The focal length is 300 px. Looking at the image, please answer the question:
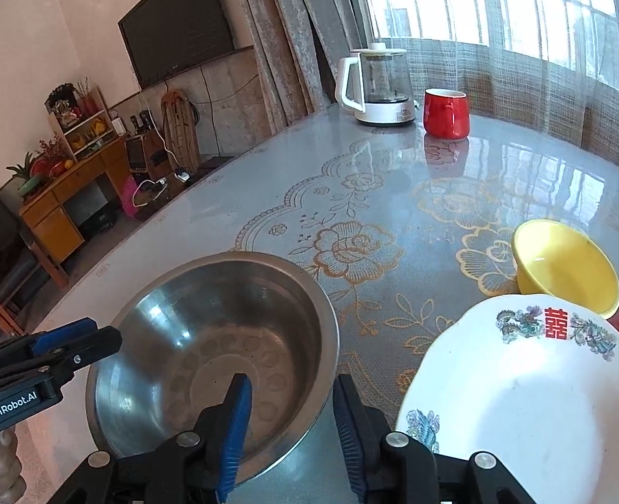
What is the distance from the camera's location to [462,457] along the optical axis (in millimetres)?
116

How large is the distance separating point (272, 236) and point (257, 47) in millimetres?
1104

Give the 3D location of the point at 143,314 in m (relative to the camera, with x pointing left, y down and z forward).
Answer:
(0.124, 0.043, 0.197)

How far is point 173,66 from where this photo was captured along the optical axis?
4.650 ft

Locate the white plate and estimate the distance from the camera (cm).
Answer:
(539, 400), 12.7 cm

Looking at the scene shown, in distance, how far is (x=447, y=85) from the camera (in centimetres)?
81.3

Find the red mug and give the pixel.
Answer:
[446,113]

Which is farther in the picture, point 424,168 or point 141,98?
point 141,98

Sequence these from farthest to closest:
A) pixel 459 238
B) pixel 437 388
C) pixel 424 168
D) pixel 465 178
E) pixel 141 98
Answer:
pixel 141 98 → pixel 424 168 → pixel 465 178 → pixel 459 238 → pixel 437 388

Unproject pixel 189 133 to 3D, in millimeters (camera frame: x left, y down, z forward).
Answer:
(728, -764, 1684)

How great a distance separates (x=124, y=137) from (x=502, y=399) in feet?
9.382

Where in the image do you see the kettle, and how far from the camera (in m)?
(379,86), 0.542 m

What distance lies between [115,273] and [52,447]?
241 mm

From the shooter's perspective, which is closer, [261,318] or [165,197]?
[261,318]

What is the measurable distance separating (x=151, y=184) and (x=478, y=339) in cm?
198.9

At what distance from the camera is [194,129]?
167.8 centimetres

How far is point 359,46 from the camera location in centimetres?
87.5

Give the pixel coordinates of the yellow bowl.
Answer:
(563, 267)

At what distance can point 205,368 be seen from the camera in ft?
0.655

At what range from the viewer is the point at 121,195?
7.475 ft

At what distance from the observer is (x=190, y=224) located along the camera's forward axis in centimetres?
39.5
